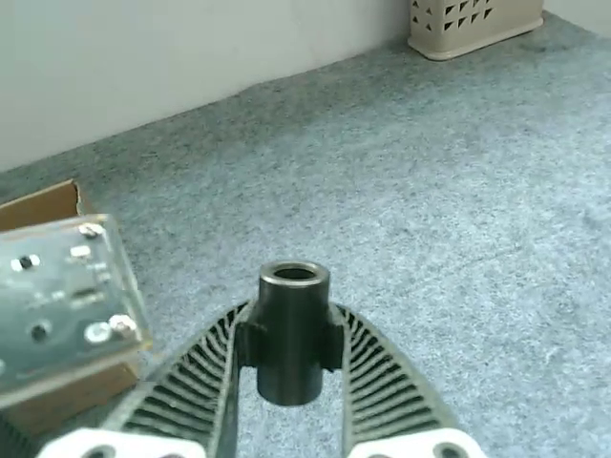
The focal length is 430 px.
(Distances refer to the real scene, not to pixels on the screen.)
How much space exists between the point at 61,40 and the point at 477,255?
38.6cm

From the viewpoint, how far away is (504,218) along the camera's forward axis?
0.301 meters

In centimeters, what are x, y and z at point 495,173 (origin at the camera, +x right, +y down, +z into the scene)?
(13.8, -4.3, 33.3)

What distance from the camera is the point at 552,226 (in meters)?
0.291

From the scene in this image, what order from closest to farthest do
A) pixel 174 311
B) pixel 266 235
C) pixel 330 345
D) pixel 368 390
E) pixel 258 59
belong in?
pixel 368 390
pixel 330 345
pixel 174 311
pixel 266 235
pixel 258 59

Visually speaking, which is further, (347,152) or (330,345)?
(347,152)

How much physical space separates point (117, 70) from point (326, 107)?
202mm

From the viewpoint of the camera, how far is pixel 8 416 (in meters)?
0.217

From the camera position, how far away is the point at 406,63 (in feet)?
1.544

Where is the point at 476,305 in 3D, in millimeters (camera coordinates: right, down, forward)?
(96, 46, 257)

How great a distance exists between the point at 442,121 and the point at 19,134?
39.6 cm

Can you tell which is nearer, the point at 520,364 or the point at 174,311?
the point at 520,364

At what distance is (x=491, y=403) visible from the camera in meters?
0.218

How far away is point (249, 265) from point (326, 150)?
13.7 cm

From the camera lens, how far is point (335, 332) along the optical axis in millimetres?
107

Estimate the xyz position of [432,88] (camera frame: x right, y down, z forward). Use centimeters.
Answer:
(11.6, -14.1, 42.9)

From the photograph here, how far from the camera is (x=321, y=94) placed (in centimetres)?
44.7

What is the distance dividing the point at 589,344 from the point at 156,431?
0.237m

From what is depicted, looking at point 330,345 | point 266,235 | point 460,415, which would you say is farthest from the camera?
point 266,235

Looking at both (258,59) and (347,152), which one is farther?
(258,59)

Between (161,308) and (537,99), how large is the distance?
36.4cm

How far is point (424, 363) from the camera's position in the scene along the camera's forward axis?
23.7 cm

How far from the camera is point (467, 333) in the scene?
24.5cm
